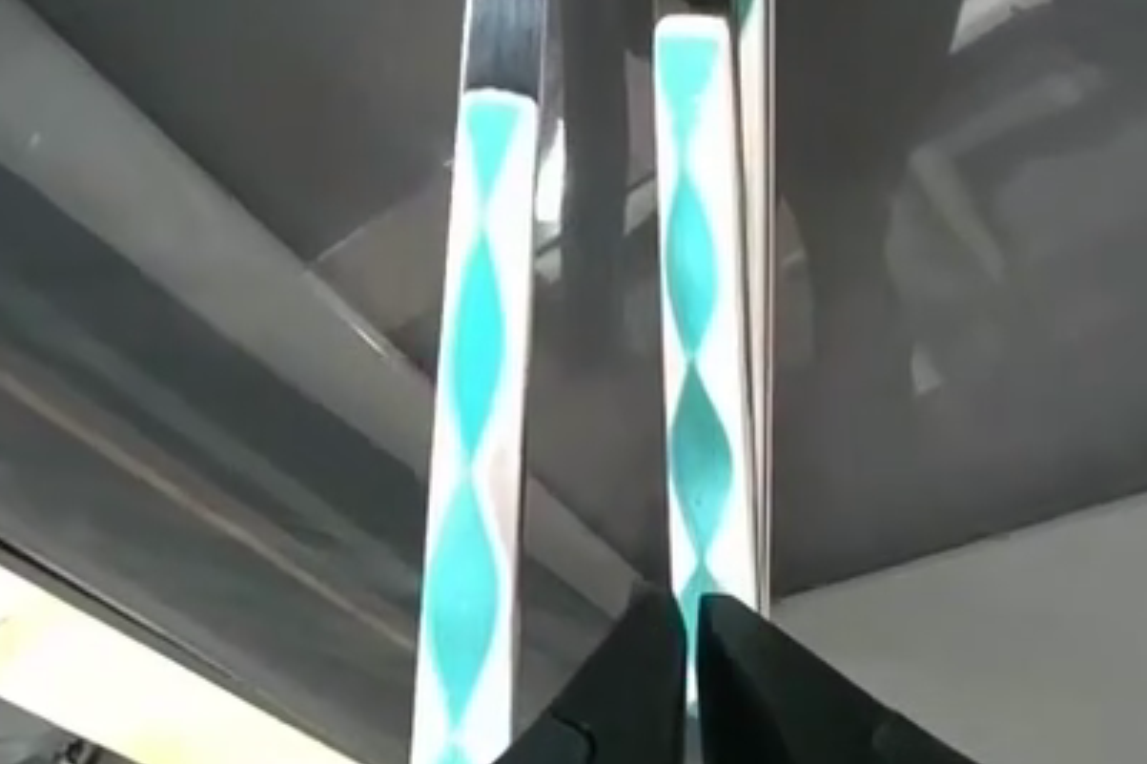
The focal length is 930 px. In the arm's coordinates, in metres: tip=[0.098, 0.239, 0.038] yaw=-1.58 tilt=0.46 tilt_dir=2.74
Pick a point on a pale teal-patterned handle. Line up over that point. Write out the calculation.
Pale teal-patterned handle: at (685, 72)
Spot straight below the gripper: (726, 396)
Error right in the image: about -0.006 m
Error up in the image: about 0.054 m
Image right, in the arm's axes = (cos(yaw), sin(yaw)) = (cos(-1.58), sin(-1.58)) = (-0.009, -1.000)
Image up, in the arm's axes = (-sin(yaw), cos(yaw)) = (1.000, -0.009)
Move = error right * image right + error up * image up = -0.006 * (-0.009, -1.000) + 0.054 * (1.000, -0.009) = (0.054, 0.006) m
Target = tip + move = (0.098, 0.239) + (0.054, 0.006) = (0.152, 0.245) m
Length of the move = sqrt(0.054^2 + 0.006^2) = 0.054 m
Lined up to begin with (within 0.02 m)? 0.054 >= 0.02, so no
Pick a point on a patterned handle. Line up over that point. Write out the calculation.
Patterned handle: at (473, 502)
Spot straight below the gripper: (726, 396)
Error right in the image: about -0.020 m
Error up in the image: about 0.027 m, after correcting for the viewing angle (in raw pixels, the point is below the landing spot)
Image right, in the arm's axes = (cos(yaw), sin(yaw)) = (cos(-1.58), sin(-1.58)) = (-0.009, -1.000)
Image up, in the arm's axes = (-sin(yaw), cos(yaw)) = (1.000, -0.009)
Move = error right * image right + error up * image up = -0.020 * (-0.009, -1.000) + 0.027 * (1.000, -0.009) = (0.027, 0.020) m
Target = tip + move = (0.098, 0.239) + (0.027, 0.020) = (0.125, 0.259) m
Length of the move = sqrt(0.027^2 + 0.020^2) = 0.034 m
Lined up to begin with (within 0.02 m)? 0.034 >= 0.02, so no
